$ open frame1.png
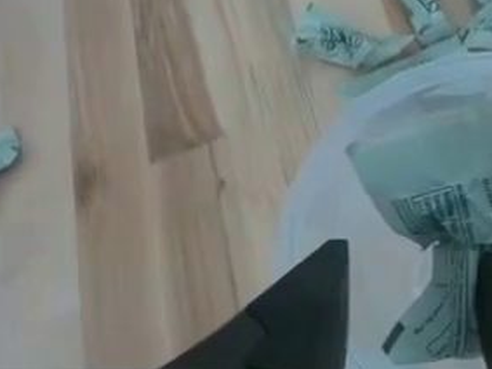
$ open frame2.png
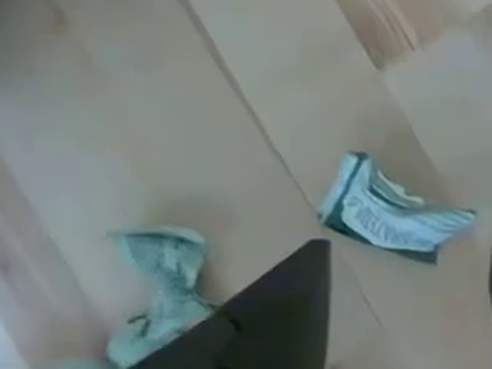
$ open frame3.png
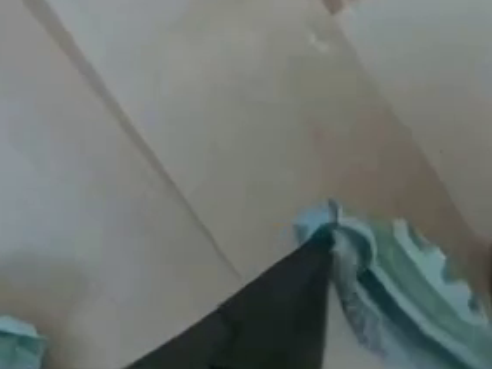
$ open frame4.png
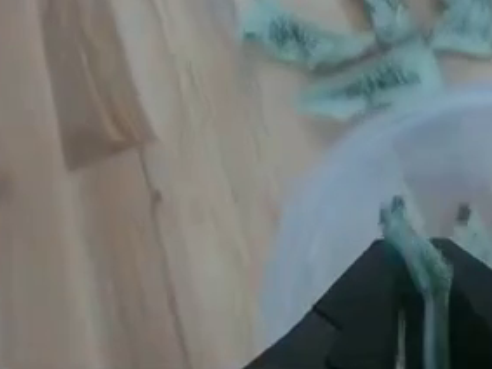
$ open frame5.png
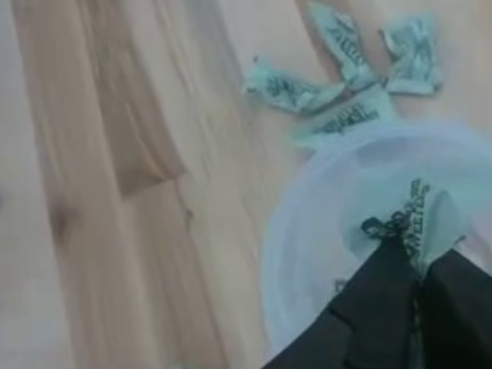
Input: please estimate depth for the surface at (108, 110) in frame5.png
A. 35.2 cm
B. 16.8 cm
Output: A
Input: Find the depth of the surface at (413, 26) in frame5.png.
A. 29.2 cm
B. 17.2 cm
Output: A
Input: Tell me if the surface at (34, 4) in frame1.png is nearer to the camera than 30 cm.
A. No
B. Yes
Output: A
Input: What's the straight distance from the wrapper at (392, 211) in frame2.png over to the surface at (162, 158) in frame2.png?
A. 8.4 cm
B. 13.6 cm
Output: A
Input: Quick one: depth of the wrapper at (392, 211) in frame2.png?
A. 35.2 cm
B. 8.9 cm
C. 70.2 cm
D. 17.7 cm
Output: D
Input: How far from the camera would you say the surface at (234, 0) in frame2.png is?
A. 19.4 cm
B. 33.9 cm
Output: A
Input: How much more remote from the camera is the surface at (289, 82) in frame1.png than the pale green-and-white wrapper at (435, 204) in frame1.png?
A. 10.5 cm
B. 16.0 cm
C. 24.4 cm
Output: B
